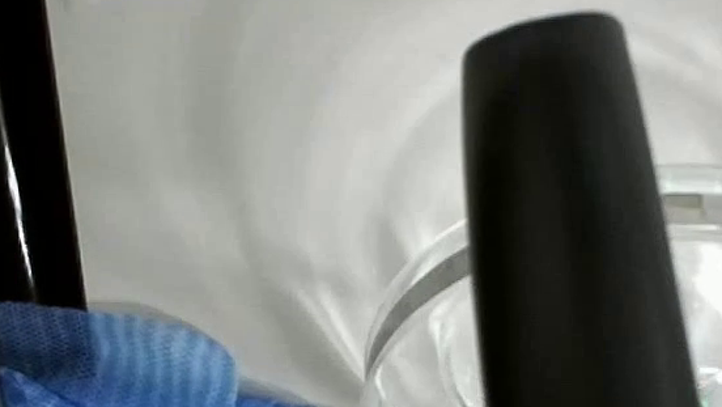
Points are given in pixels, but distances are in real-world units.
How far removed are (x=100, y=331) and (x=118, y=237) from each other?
33 millimetres

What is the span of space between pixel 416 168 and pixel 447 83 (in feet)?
0.081

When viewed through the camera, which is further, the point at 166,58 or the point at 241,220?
the point at 241,220

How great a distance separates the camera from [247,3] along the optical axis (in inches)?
9.16

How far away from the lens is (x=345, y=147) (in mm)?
251

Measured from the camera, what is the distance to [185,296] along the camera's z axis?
0.276m

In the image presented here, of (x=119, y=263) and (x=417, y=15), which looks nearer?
(x=417, y=15)

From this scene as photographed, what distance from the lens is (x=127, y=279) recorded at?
273mm

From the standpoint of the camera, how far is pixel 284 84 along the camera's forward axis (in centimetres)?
24.3

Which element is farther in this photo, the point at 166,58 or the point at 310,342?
the point at 310,342

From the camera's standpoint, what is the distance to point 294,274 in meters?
0.272

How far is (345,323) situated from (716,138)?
0.113 meters

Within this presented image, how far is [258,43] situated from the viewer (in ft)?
0.778

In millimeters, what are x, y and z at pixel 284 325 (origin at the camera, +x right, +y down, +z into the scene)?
(-23, 36, 281)

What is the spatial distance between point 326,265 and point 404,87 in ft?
0.188

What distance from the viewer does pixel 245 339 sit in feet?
0.932

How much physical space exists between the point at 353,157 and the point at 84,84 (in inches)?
2.75

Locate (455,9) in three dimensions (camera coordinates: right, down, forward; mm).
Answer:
(22, -45, 232)

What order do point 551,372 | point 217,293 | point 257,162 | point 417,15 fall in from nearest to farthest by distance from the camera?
1. point 551,372
2. point 417,15
3. point 257,162
4. point 217,293

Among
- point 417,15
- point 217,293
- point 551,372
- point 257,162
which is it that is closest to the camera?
point 551,372

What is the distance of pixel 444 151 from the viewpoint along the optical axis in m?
0.251

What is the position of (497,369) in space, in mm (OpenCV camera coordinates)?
(21, 26, 146)

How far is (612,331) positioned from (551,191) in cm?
2.6
